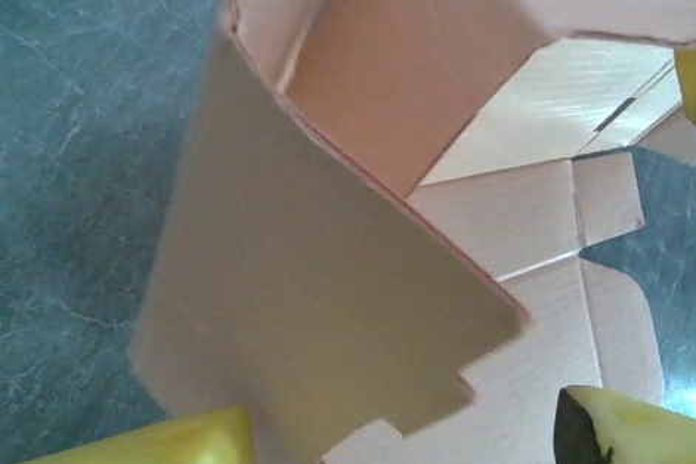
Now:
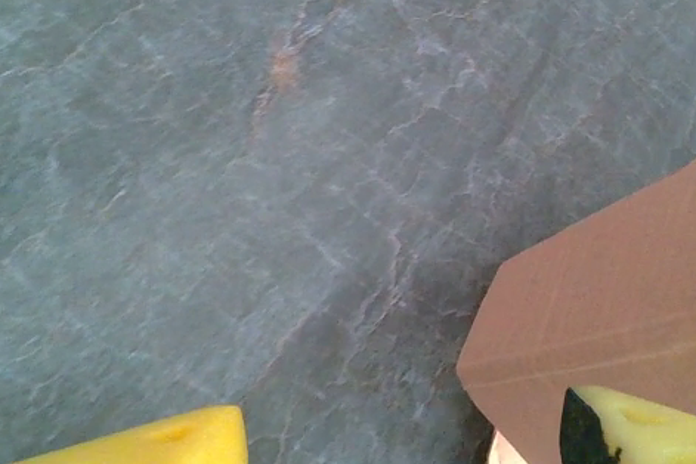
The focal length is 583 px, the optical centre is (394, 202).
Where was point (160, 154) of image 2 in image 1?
[115, 76]
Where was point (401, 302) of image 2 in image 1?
hidden
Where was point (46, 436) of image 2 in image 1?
[39, 433]
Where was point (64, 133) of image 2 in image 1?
out of view
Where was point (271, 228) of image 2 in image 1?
hidden
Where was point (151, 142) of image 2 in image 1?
[101, 61]
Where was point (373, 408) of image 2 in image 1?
hidden
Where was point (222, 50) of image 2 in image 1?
out of view
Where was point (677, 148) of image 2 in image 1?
hidden
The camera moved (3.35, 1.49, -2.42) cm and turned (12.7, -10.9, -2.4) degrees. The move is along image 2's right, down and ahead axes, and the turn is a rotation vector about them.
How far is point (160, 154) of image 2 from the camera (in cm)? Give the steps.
Match in image 1: (115, 76)
Lens distortion: small
Corrected for the turn = (115, 76) rotated by (-12.7, 10.9, 2.4) degrees = (249, 203)
Parallax in x = 249 - 160 = 89 px
Pixels from centre = 249 - 394 = -145 px
Depth = (focal length · move right - pixels from centre · move ahead) / parallax = (583 · 3.35 - (-145) · (-2.42)) / 89 = (1953.05 - 350.9) / 89 = 1602.15 / 89 = 18.0 cm
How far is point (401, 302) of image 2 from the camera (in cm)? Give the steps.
Match in image 1: hidden, so can't triangulate
Depth ≈ 20.5 cm
